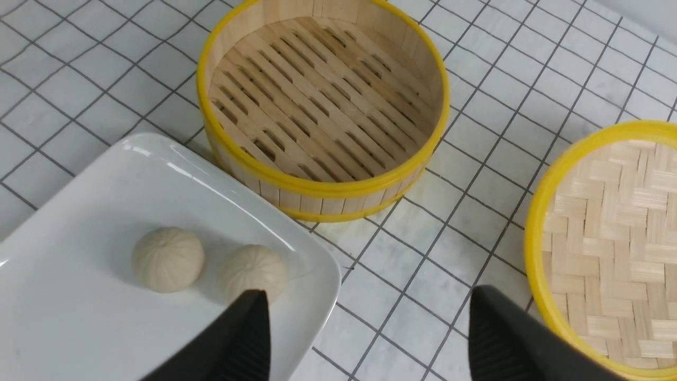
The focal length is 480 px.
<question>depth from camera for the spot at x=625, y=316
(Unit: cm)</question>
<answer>40.5 centimeters</answer>
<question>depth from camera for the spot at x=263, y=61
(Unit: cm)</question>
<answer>46.6 centimeters</answer>
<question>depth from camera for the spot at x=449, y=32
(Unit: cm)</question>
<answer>54.1 centimeters</answer>
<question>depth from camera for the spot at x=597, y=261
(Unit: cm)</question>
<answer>41.6 centimeters</answer>
